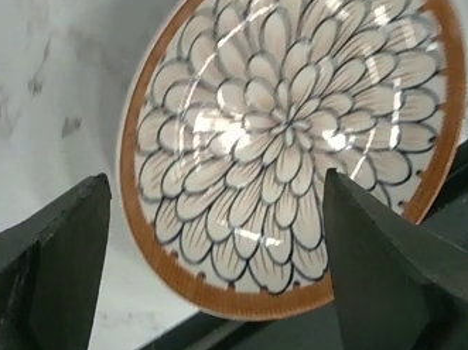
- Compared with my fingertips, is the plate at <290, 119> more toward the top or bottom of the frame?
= top
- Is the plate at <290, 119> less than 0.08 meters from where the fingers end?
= no
